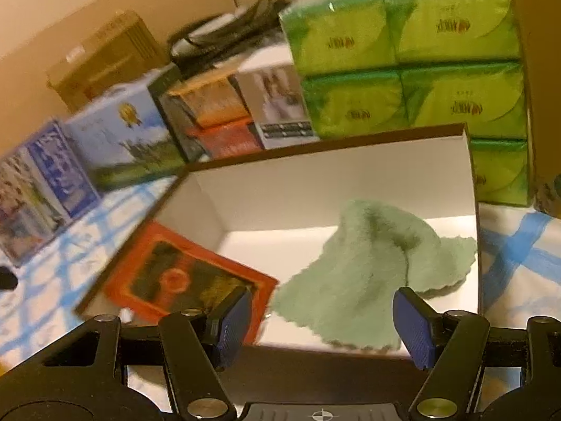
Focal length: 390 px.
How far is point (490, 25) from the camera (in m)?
0.31
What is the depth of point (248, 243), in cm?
50.5
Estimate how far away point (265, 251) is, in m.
0.48
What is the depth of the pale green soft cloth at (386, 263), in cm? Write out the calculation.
Real size ≈ 14.0 cm
Opposite edges: (324, 340), (422, 221)
Apparent size = √((422 − 324)² + (340 − 221)²) = 154 px
Depth = focal length × real size / apparent size = 390 × 14.0 / 154 = 35.5 cm
